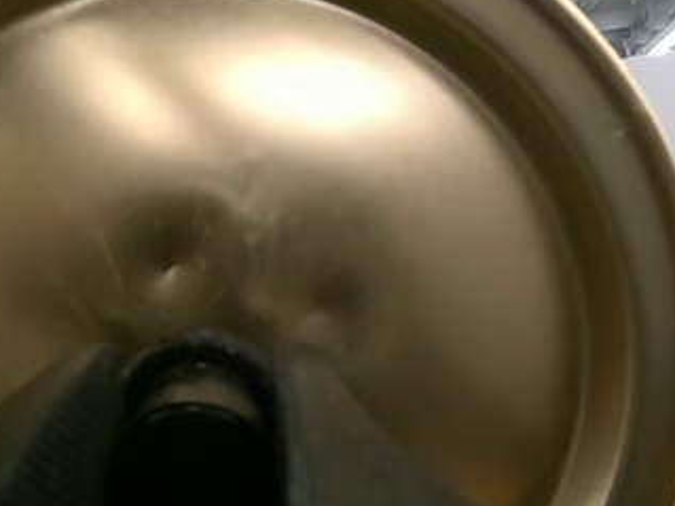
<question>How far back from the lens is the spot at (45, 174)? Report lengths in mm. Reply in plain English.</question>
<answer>Somewhere near 143 mm.</answer>
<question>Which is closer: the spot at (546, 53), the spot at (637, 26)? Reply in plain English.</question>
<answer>The spot at (546, 53), it seems.</answer>
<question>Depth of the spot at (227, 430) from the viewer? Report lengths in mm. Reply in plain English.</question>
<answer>Depth: 115 mm.</answer>
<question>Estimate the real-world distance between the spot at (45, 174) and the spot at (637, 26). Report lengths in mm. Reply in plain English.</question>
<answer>Looks like 4964 mm.</answer>
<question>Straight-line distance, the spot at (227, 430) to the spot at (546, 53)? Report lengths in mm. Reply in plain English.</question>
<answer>Around 87 mm.</answer>
